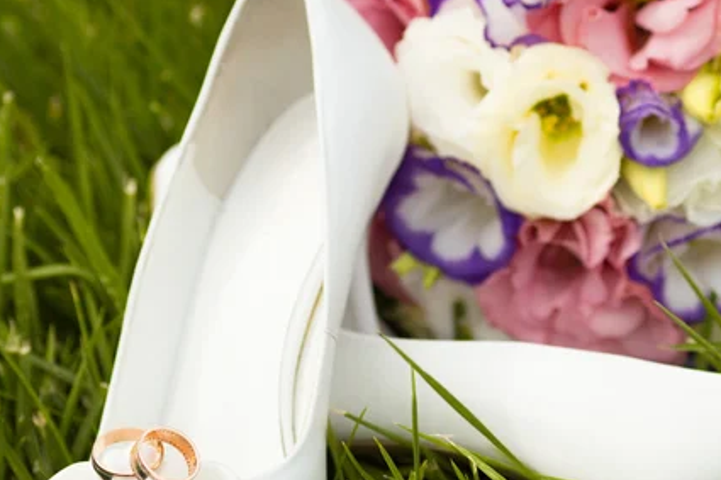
Query: Tell me the distance between the camera and the pair of white shoes at column 318, row 350. Measure in centimeters.
Result: 57.7 cm
Query: the shoe insole at column 251, row 301 vs the pair of gold rings at column 146, row 458, which is further away
Result: The shoe insole
